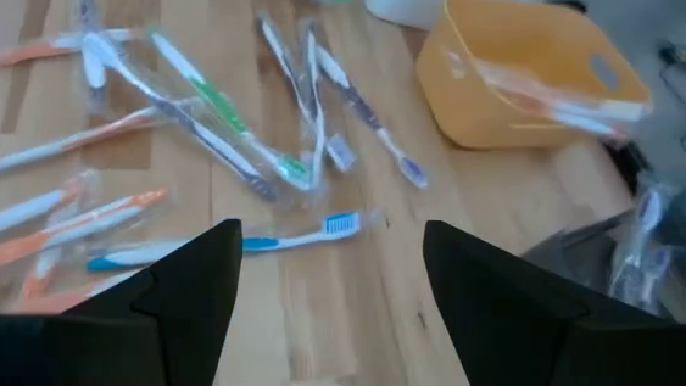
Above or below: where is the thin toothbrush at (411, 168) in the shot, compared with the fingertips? Above.
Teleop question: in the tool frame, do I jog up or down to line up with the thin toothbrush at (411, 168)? Down.
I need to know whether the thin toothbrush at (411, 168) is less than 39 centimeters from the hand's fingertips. Yes.
